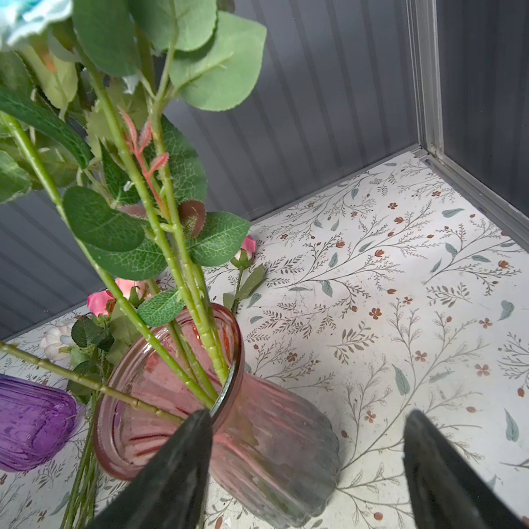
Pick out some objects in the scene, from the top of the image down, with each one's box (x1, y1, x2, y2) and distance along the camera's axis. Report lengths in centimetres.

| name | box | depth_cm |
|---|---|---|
| pink artificial flower | [87, 290, 114, 316] | 51.5 |
| white artificial flower | [39, 324, 75, 365] | 53.9 |

